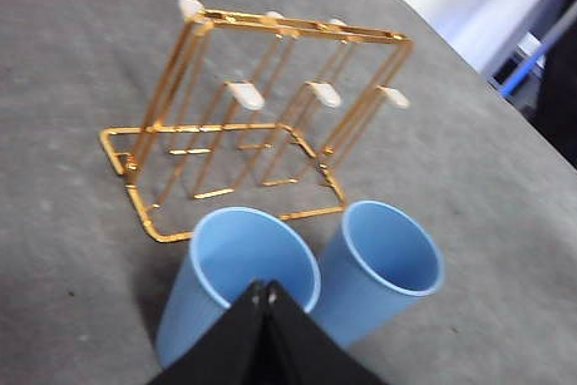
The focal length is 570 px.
jaw tips to the blue cup at pixel (242, 246) forward along the approach axis (centimetres): 22
